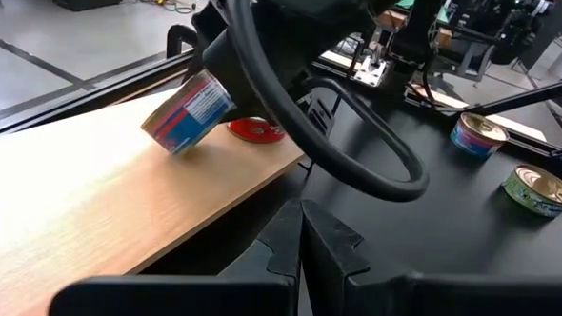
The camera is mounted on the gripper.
nearest pick (the spot at pixel (183, 107), the spot at pixel (139, 108)) - The spot at pixel (183, 107)
straight-line distance the spot at pixel (280, 156) to the spot at pixel (500, 156) - 0.468 m
the spot at pixel (500, 156) z-depth - 0.585 m
the spot at pixel (119, 116) camera range - 0.355 m
the spot at pixel (280, 156) vs the spot at pixel (164, 266) depth delta - 0.091 m
estimated depth of the spot at pixel (49, 45) - 2.278 m
